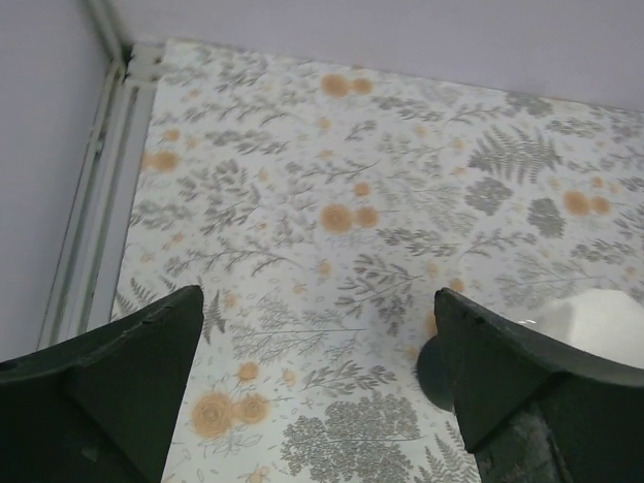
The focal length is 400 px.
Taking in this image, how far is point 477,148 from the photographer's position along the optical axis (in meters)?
0.581

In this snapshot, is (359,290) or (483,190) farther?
(483,190)

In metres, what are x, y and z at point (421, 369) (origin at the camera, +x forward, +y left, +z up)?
(0.464, -0.115, -0.149)

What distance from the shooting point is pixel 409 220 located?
1.728ft

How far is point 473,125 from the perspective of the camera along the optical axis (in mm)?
593

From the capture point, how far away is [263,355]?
0.445m

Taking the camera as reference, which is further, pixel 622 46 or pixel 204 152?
pixel 622 46

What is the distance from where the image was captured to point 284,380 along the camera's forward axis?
441mm

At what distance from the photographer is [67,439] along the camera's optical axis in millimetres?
71

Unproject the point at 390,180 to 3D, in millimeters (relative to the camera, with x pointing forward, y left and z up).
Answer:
(541, -92, 82)

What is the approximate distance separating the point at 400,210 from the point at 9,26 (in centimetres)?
44.4

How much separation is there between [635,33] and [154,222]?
656mm

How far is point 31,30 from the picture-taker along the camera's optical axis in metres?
0.384

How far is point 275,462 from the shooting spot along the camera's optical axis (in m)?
0.414

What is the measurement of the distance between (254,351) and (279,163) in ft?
0.774

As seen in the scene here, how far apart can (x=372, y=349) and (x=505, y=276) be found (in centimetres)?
20.7

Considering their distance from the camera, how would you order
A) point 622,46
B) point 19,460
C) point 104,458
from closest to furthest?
point 19,460 → point 104,458 → point 622,46

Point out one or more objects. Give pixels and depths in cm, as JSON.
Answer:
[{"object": "pale metal rail", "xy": [93, 240], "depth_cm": 46.9}]
